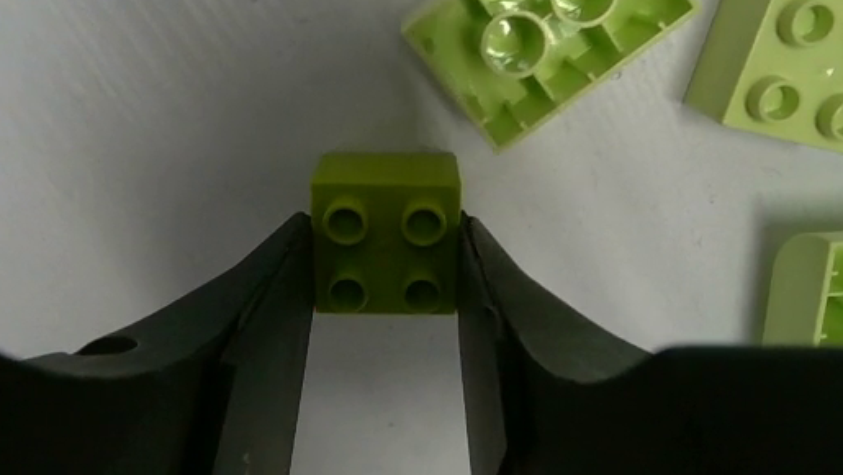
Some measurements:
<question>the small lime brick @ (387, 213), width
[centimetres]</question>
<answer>3.0 centimetres</answer>
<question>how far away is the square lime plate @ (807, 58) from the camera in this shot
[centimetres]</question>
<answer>12.7 centimetres</answer>
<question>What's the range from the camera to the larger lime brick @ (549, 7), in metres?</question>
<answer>0.122 metres</answer>
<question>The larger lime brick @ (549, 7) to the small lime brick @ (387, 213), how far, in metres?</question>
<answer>0.052 metres</answer>
